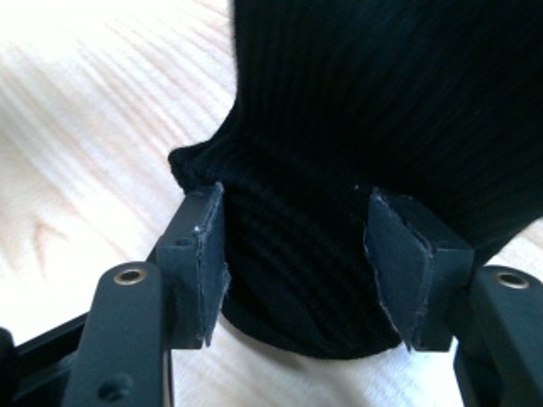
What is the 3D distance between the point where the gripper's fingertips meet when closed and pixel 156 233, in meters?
0.045

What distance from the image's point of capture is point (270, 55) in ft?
0.265

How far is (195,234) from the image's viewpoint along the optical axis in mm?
72

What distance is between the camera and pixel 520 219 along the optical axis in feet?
0.242

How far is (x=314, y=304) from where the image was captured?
0.089 meters

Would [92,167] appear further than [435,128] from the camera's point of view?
Yes

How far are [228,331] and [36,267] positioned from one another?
0.218 feet

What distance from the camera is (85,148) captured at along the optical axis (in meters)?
0.137

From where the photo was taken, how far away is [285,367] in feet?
0.320

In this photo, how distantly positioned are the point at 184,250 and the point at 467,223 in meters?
0.058

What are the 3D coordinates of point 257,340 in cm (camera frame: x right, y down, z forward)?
(-0.4, 3.5, 9.4)

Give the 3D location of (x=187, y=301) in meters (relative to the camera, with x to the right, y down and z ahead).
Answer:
(-0.016, 0.019, 0.071)

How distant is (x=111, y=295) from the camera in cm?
6.0

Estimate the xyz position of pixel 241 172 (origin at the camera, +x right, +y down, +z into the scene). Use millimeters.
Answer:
(-8, -8, 95)

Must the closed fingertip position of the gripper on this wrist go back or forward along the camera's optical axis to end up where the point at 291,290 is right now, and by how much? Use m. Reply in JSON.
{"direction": "back", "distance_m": 0.022}

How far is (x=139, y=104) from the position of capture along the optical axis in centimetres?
15.0

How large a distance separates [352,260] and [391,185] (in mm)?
20

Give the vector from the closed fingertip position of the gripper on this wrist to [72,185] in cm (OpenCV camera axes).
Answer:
(-7.8, -1.3, 1.6)

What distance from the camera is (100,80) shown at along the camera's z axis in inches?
6.18

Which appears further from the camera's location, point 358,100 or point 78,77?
point 78,77

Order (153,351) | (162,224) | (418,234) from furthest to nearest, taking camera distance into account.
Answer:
(162,224)
(418,234)
(153,351)

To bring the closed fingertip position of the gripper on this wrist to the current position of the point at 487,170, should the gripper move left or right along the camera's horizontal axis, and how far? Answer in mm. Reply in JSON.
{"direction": "right", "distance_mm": 38}

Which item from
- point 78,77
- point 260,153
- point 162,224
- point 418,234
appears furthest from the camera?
point 78,77

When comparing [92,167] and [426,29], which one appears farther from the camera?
[92,167]

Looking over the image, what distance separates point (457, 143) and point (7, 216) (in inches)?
5.36

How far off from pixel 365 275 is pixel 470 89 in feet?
0.156
